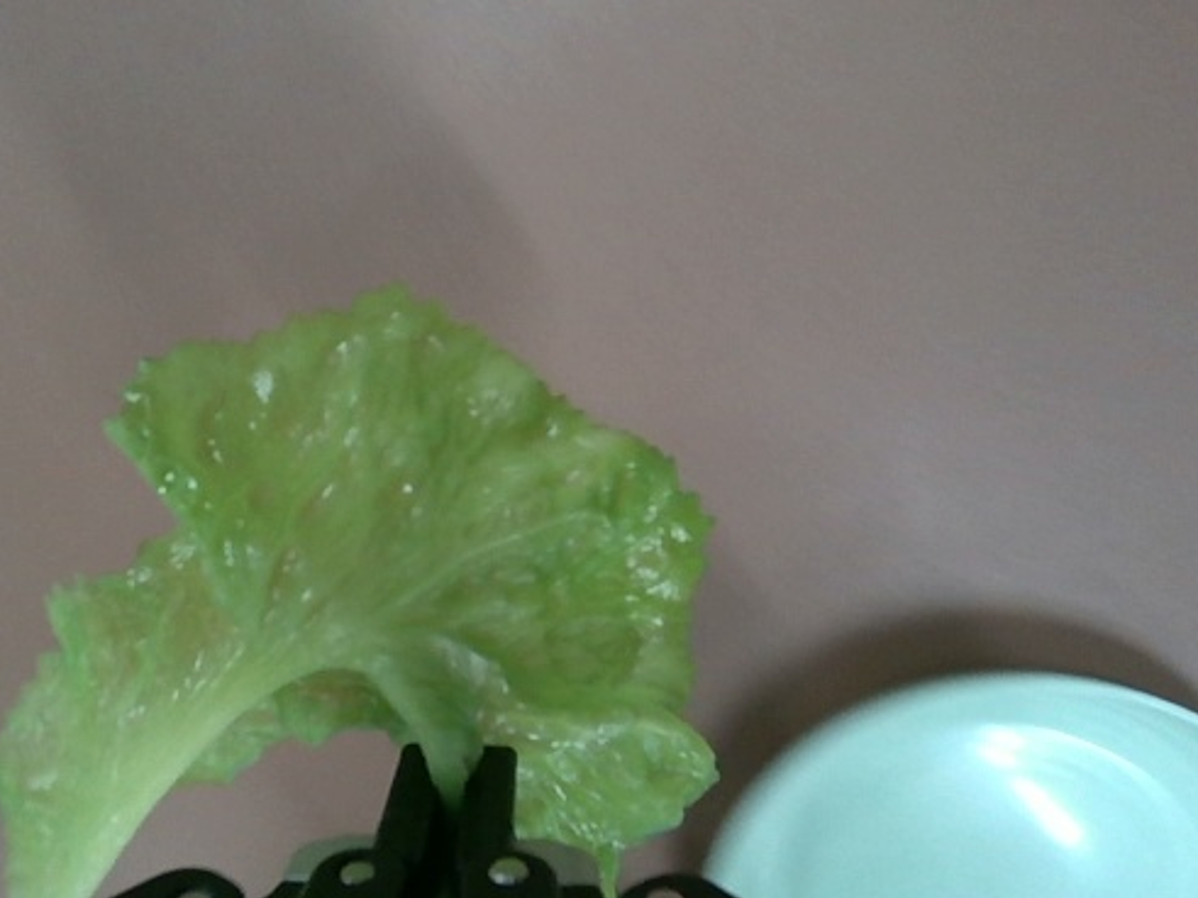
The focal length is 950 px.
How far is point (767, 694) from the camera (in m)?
0.329
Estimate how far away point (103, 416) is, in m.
0.334
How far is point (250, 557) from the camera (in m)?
0.154
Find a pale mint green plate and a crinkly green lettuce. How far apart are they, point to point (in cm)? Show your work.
Pale mint green plate: pixel (996, 872), depth: about 32.6 cm
Crinkly green lettuce: pixel (376, 591), depth: about 15.3 cm
Difference in the image plane: about 22.4 cm
Depth difference = 32.6 - 15.3 = 17.3 cm
Distance = sqrt(difference in the image plane^2 + depth difference^2) = sqrt(22.4^2 + 17.3^2) = 28.3 cm
